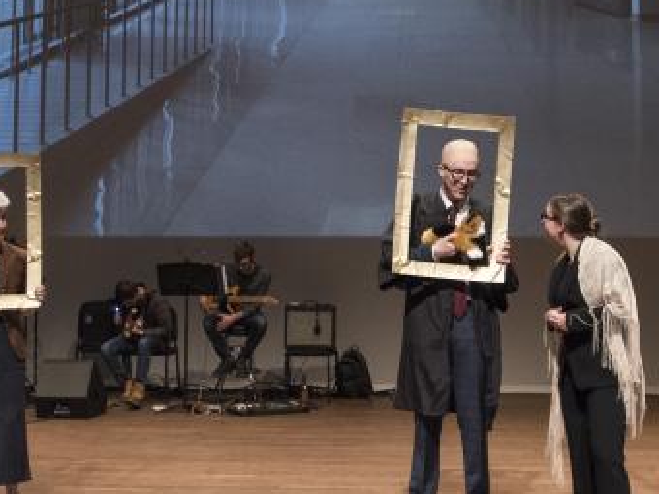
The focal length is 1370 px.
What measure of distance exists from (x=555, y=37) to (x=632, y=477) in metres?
3.68

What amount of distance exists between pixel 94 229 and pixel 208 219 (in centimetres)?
75

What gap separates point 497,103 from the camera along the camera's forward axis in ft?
28.4

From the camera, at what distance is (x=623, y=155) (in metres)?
8.46

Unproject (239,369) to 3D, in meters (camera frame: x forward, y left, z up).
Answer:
(8.08, 0.53, -0.71)

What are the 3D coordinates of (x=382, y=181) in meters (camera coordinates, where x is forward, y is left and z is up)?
(8.61, -0.34, 0.42)

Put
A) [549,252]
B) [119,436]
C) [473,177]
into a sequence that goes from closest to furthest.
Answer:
[473,177]
[119,436]
[549,252]

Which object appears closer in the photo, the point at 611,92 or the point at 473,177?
the point at 473,177

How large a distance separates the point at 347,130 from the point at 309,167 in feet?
1.17

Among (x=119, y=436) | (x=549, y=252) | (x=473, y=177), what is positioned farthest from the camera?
(x=549, y=252)

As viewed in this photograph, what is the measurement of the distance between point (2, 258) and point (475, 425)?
1.82m

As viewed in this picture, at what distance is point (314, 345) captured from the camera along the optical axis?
8.29m

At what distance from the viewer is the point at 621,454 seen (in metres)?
4.53

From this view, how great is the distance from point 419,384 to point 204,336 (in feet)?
13.4

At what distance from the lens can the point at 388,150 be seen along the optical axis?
8694 millimetres

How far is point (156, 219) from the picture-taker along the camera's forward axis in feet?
28.3

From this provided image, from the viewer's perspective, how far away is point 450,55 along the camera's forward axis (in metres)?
8.92

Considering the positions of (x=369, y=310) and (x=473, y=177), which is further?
(x=369, y=310)

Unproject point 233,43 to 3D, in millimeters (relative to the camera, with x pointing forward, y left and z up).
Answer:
(9282, 656, 1393)

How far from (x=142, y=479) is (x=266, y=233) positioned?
2746mm

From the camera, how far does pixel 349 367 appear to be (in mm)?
8396

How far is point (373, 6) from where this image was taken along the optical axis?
934 centimetres
